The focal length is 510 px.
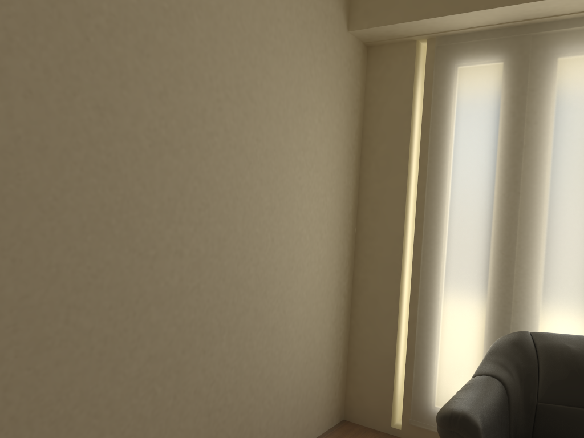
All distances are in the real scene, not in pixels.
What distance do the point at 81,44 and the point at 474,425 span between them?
2065 millimetres

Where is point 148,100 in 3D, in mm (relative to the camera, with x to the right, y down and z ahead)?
(-553, -456, 1948)

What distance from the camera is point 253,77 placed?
8.11ft

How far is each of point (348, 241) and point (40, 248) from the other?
2.17 meters

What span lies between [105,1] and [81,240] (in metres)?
0.84

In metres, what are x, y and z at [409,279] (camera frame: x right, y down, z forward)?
(0.81, 0.42, 3.46)

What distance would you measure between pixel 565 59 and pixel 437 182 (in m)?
0.96

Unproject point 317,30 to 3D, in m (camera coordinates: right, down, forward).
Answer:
(0.15, -1.09, 2.93)

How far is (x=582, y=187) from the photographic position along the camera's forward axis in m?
2.74

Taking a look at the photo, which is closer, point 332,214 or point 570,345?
point 570,345

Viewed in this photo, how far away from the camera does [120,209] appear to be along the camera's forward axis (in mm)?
1873

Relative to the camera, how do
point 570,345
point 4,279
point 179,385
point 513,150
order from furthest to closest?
point 513,150 → point 570,345 → point 179,385 → point 4,279

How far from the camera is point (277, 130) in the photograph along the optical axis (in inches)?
105

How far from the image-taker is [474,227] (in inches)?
120

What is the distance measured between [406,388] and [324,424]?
0.58 m

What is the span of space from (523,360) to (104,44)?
7.88 feet

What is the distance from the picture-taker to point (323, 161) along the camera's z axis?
10.1ft

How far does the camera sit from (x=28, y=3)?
60.9 inches

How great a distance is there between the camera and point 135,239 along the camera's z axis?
1937 millimetres

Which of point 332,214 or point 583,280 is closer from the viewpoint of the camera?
point 583,280

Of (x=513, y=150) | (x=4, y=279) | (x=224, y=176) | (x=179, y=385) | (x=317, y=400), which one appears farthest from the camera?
(x=317, y=400)

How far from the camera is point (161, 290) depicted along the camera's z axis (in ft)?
6.77
